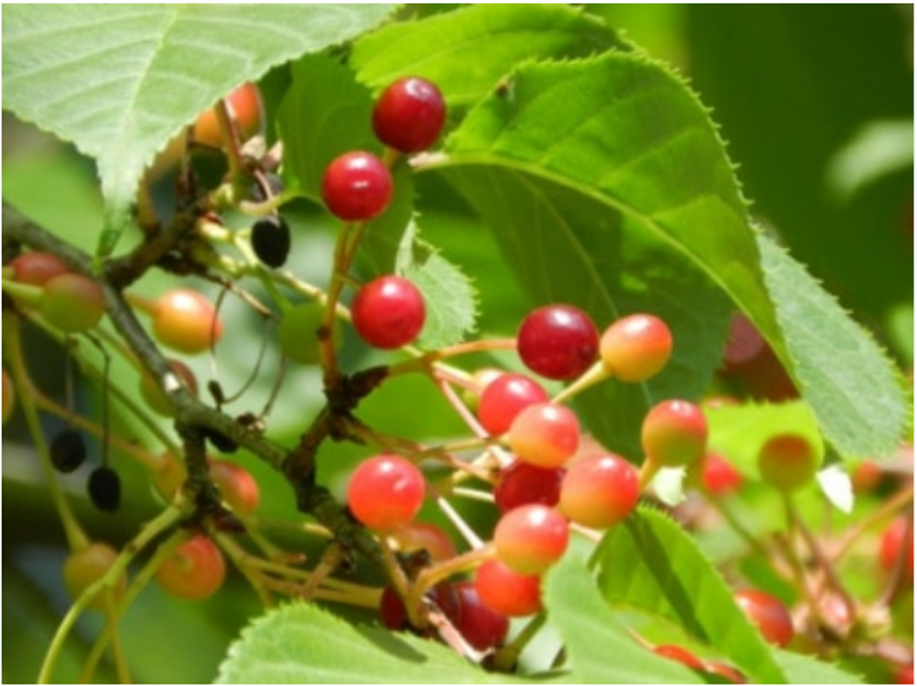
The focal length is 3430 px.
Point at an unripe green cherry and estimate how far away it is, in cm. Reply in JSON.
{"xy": [788, 461], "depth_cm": 47.6}
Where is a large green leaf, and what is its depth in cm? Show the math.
Pixel: (666, 203)
Edges: (505, 89), (901, 412)
Size in the image = √((901 - 505)² + (412 - 89)²) = 511 px
Actual size ≈ 5.8 cm
Distance = focal length × actual size / size in the image = 3430 × 5.8 / 511 = 38.9 cm
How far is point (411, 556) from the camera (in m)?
0.37
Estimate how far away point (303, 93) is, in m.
0.39
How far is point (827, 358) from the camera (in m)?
0.40
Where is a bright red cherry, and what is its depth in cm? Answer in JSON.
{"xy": [558, 342], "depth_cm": 37.5}
